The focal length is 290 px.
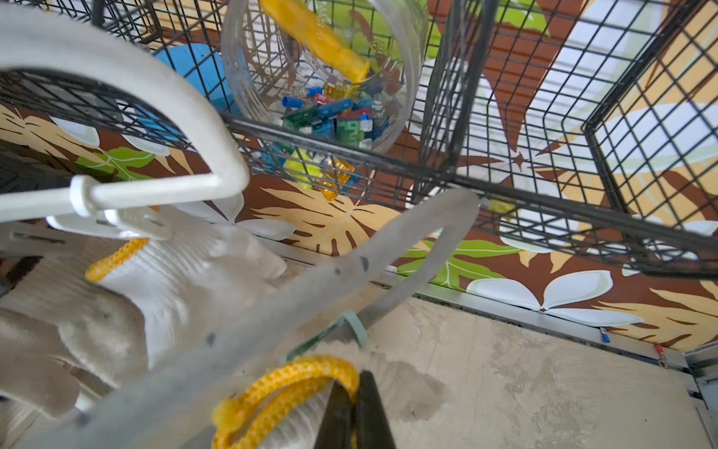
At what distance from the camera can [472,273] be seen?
1.353 ft

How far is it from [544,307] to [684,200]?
0.21 meters

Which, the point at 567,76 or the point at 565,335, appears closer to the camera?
the point at 567,76

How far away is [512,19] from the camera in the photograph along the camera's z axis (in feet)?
0.64

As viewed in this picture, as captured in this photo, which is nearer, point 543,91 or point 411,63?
point 411,63

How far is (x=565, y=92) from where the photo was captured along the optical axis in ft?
0.70

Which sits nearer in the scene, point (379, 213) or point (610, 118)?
point (610, 118)

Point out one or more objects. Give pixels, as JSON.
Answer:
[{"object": "yellow cuff", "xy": [282, 394]}]

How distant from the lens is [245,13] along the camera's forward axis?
113 mm

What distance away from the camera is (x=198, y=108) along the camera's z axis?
0.269 feet

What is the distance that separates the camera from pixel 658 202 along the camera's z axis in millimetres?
271

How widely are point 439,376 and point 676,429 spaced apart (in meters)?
0.29

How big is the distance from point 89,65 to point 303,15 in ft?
0.40

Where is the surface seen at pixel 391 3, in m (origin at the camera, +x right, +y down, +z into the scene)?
(0.011, -0.069, 0.096)

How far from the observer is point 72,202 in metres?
0.09

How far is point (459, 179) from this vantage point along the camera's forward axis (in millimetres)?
82

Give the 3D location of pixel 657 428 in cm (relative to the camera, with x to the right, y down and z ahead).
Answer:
(35.6, 22.7, 34.8)

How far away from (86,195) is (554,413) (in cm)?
46.5
